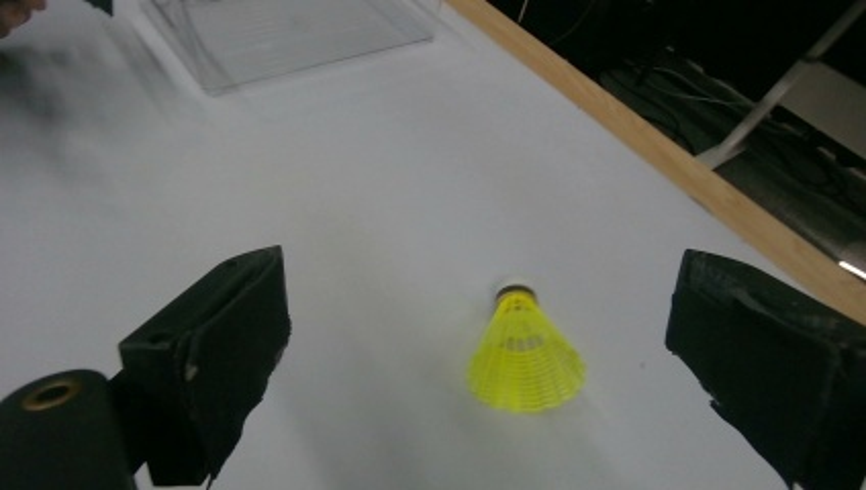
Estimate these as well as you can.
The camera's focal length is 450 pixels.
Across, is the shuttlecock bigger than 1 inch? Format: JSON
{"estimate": true}
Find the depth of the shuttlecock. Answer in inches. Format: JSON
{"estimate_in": 10.4}
